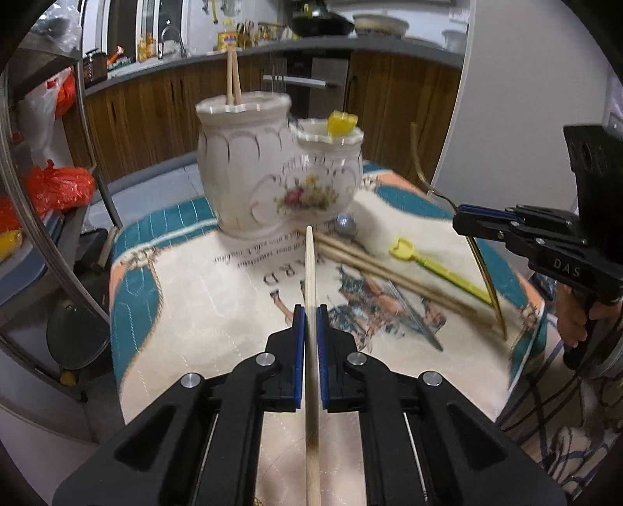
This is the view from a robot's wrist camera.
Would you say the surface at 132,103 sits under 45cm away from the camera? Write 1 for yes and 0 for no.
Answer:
0
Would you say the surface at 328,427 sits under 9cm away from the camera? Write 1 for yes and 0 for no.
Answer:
0
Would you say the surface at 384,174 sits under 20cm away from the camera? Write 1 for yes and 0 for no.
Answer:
0
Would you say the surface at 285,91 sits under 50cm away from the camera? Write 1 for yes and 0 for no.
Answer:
0
